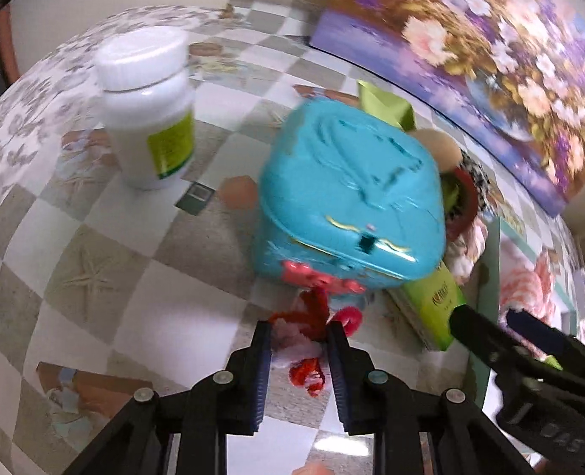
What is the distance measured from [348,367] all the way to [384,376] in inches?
0.55

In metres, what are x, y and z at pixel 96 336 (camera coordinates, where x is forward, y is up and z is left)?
(0.116, -0.056, 0.119)

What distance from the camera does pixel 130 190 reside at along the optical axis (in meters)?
0.16

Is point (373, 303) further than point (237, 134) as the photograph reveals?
No

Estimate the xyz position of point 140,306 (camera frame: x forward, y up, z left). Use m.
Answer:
(0.132, -0.039, 0.091)

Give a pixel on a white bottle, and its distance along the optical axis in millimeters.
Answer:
(149, 106), 107 millimeters

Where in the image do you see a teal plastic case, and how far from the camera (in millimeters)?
[353,183], 93 millimeters

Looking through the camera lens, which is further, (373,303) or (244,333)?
(373,303)

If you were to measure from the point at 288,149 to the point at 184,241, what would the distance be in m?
0.10

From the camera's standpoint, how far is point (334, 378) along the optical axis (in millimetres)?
89

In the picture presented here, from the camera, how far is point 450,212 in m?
0.15

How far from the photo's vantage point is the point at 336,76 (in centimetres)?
28.8

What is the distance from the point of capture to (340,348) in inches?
3.66

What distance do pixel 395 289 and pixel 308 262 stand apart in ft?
0.27

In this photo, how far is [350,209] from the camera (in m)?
0.09

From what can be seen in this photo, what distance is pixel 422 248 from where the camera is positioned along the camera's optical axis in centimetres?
9.2

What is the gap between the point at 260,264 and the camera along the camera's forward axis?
14.2cm

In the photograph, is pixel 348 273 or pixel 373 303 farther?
pixel 373 303

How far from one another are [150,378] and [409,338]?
0.17 meters
